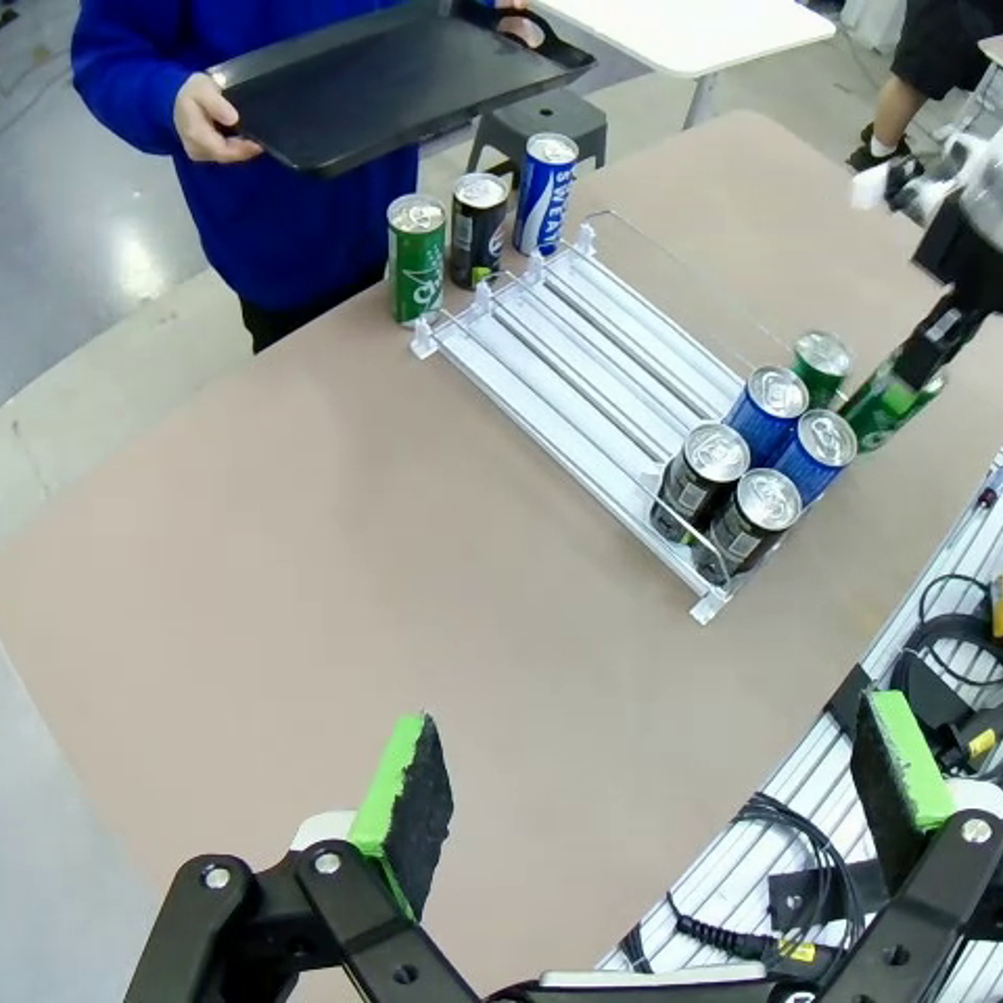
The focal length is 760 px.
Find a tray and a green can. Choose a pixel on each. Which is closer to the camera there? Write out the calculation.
Tray: at (596, 366), depth ≈ 73.4 cm
Green can: at (414, 218), depth ≈ 61.4 cm
Compare the depths: 61.4 < 73.4
Closer: green can
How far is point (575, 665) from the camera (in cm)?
59.9
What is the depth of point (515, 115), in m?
1.684
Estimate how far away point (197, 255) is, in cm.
181.8
